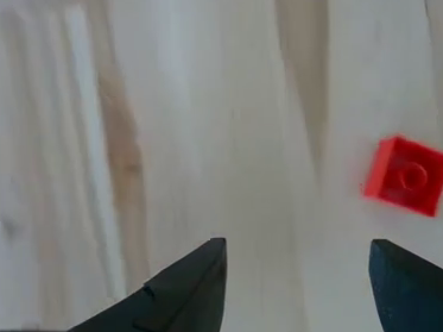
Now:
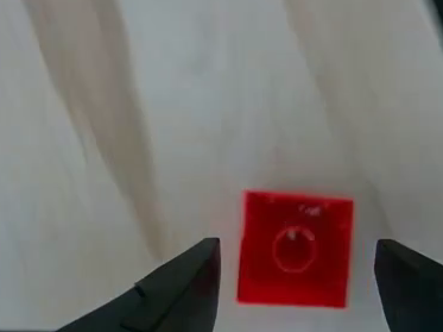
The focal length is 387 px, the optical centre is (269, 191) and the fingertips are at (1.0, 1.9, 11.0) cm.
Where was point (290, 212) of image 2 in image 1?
[417, 155]
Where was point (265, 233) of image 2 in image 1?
[400, 164]
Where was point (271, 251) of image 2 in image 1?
[400, 175]
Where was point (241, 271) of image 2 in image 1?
[384, 182]
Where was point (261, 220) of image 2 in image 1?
[400, 156]
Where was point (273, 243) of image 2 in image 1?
[402, 170]
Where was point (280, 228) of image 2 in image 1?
[409, 163]
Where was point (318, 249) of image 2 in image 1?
[427, 180]
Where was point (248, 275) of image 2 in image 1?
[385, 185]
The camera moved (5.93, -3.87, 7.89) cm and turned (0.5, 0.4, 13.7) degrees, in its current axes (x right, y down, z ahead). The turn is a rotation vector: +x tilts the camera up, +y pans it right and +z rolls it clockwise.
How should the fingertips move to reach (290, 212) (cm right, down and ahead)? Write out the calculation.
In image 1: (417, 155)
Lens distortion: small
Corrected for the turn = (417, 155) rotated by (-0.5, -0.4, -13.7) degrees = (401, 125)
Shift in x = 401 - 290 = 111 px
Pixels from centre = 401 - 269 = 132 px
Depth = (focal length · move right - pixels from centre · move ahead) / shift = (387 · 5.93 - 132 · 7.89) / 111 = (2294.91 - 1041.48) / 111 = 1253.43 / 111 = 11.3 cm
Right of the camera = (x - centre x) · depth / focal length = (290 - 269) · 11.3 / 387 = 0.6 cm
Down from the camera = (y - centre y) · depth / focal length = (212 - 191) · 11.3 / 387 = 0.6 cm
Offset = (right, down, depth) - fingertips = (0.6, 0.6, 11.3) - (1.0, 1.9, 11.0) = (-0.4, -1.3, 0.3) cm
Would the fingertips close on that exact spot? maybe
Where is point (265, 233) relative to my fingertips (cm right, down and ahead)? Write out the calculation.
In image 1: (400, 164)
Lens distortion: small
Corrected for the turn = (400, 164) rotated by (-0.5, -0.4, -13.7) degrees = (387, 138)
Shift in x = 387 - 265 = 122 px
Pixels from centre = 387 - 269 = 118 px
Depth = (focal length · move right - pixels from centre · move ahead) / shift = (387 · 5.93 - 118 · 7.89) / 122 = (2294.91 - 931.02) / 122 = 1363.89 / 122 = 11.2 cm
Right of the camera = (x - centre x) · depth / focal length = (265 - 269) · 11.2 / 387 = -0.1 cm
Down from the camera = (y - centre y) · depth / focal length = (233 - 191) · 11.2 / 387 = 1.2 cm
Offset = (right, down, depth) - fingertips = (-0.1, 1.2, 11.2) - (1.0, 1.9, 11.0) = (-1.1, -0.7, 0.2) cm
Would the fingertips close on that exact spot? yes
